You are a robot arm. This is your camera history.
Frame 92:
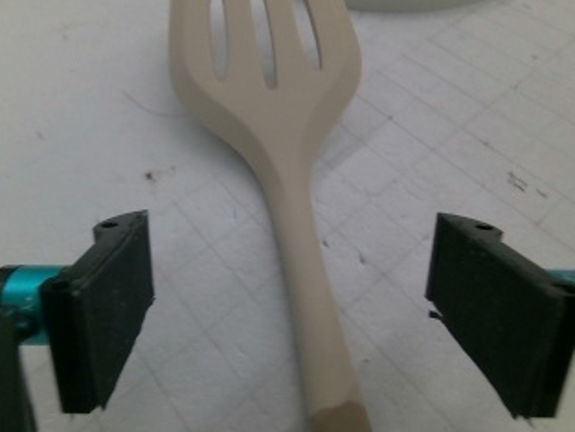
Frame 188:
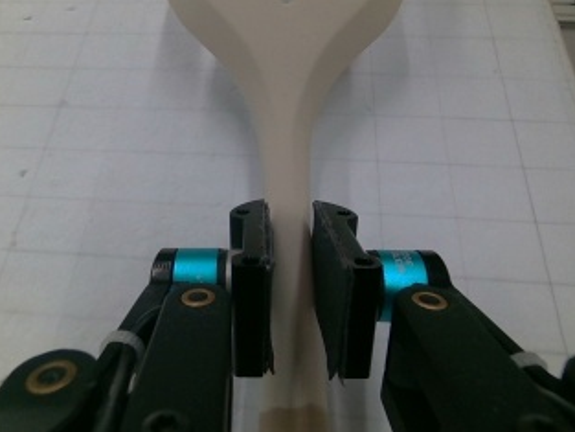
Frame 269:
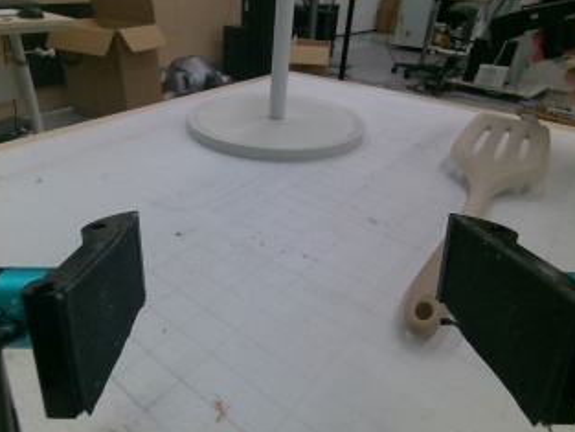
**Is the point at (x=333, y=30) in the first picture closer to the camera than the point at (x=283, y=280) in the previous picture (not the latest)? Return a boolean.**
false

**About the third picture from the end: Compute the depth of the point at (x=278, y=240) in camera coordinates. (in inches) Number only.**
5.7

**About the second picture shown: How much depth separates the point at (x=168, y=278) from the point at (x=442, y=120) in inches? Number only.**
2.7

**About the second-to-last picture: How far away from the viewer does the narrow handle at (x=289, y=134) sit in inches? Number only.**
4.4

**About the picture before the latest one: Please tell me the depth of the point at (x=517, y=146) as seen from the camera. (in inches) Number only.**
5.6

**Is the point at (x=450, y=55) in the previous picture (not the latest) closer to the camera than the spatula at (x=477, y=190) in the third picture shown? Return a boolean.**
true

